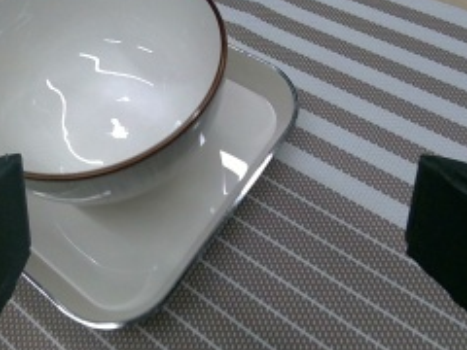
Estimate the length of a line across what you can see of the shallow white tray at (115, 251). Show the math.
True size ≈ 14.6 cm
Edge pixels: (42, 287), (296, 105)
Size in pixels = √((296 - 42)² + (287 - 105)²) = 312 px
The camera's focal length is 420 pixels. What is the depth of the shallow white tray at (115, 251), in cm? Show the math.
Depth = focal length · true size / size in pixels = 420 · 14.6 / 312 = 19.7 cm
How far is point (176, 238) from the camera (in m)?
0.194
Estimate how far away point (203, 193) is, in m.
0.204
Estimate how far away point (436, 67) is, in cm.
23.4
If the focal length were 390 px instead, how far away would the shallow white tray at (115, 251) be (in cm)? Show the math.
Depth = focal length · true size / size in pixels = 390 · 14.6 / 312 = 18.2 cm
